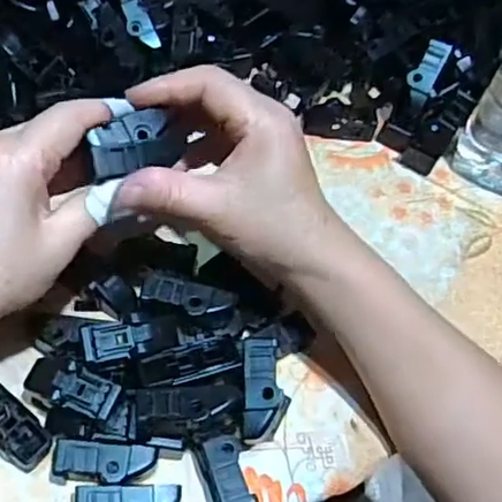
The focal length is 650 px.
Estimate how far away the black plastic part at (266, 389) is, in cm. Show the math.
Opposite edges: (263, 335), (261, 439)
Actual size ≈ 5.1 cm
Apparent size = sqrt((263 - 261)^2 + (439 - 335)^2) = 104 px
Depth = focal length * actual size / apparent size = 650 * 5.1 / 104 = 31.9 cm
